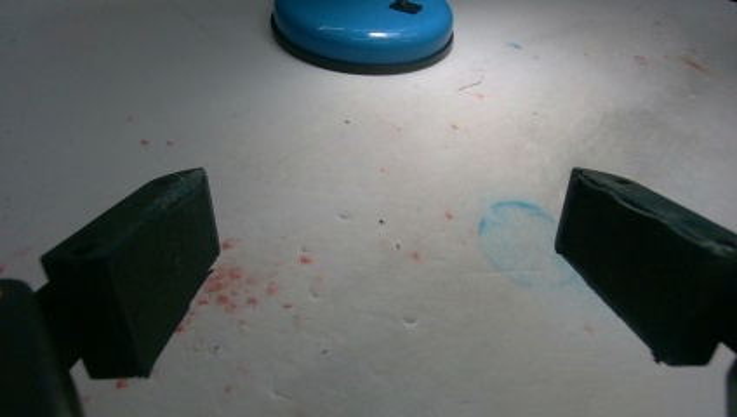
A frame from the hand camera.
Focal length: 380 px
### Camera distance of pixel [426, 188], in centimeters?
about 18.9 cm

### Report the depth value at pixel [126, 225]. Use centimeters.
about 6.3 cm

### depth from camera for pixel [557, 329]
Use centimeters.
about 14.4 cm

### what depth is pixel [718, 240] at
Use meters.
about 0.060 m

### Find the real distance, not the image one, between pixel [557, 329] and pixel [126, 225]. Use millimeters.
about 145 mm

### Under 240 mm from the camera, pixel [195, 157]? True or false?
true

